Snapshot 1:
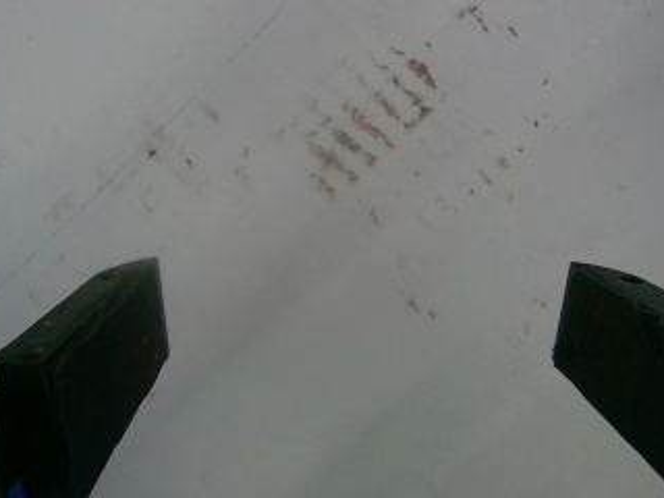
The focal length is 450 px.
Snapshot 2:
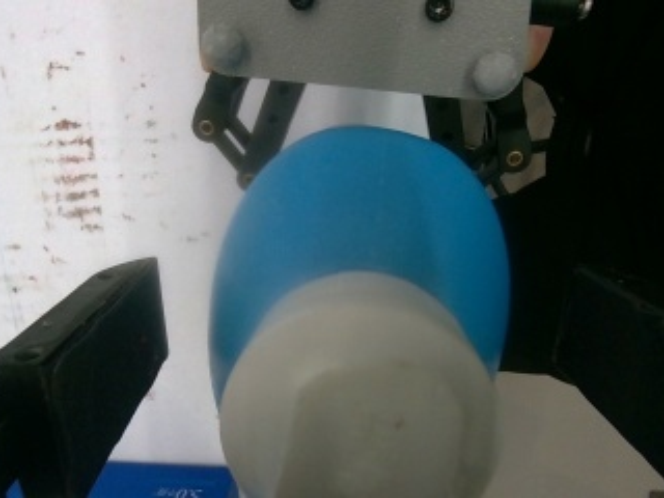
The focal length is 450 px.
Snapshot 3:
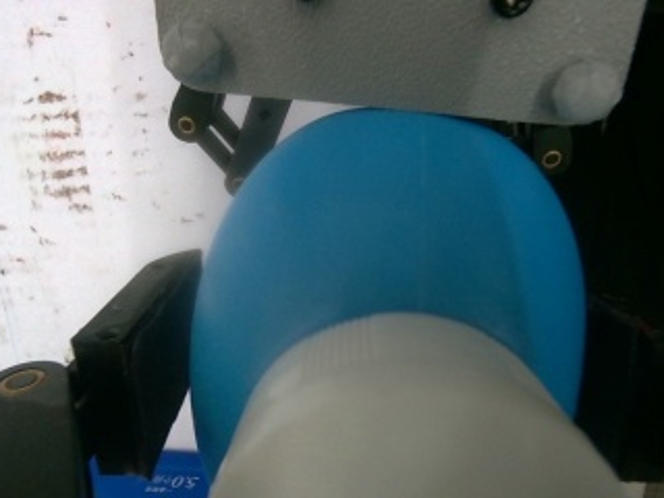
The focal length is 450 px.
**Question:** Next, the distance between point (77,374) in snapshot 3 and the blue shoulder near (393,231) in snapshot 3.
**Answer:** The distance is about 2.1 inches.

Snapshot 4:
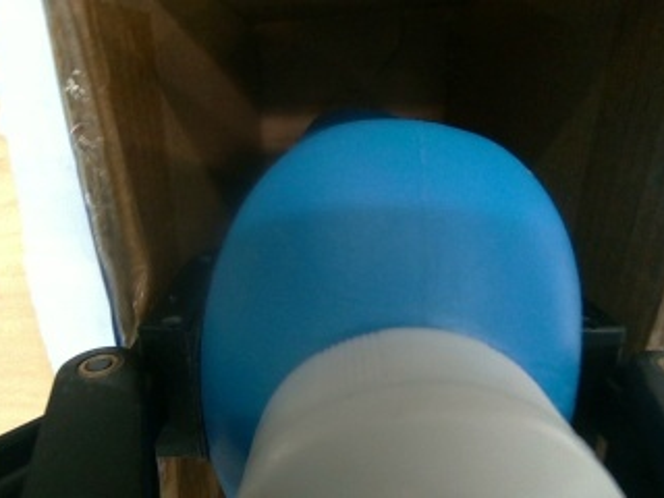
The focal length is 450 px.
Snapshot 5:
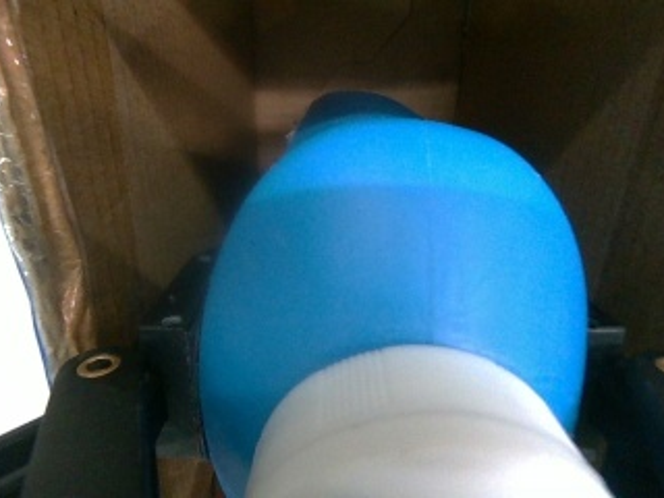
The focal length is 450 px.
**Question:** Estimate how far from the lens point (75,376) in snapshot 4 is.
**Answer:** Depth: 2.6 inches.

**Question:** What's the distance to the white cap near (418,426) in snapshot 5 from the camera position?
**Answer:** That's 1.9 inches.

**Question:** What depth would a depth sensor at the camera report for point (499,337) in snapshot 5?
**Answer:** Approximately 2.5 inches.

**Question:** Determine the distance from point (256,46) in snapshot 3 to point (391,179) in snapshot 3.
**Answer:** Roughly 1.7 inches in a straight line.

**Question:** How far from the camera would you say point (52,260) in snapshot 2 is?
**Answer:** Depth: 11.9 inches.

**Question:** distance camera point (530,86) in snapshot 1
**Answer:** The camera is 8.6 inches from point (530,86) in snapshot 1.

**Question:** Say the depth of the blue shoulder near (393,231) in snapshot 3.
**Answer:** I'd estimate 2.7 inches.

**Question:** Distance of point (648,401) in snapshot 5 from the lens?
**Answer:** It's roughly 2.4 inches from the lens.

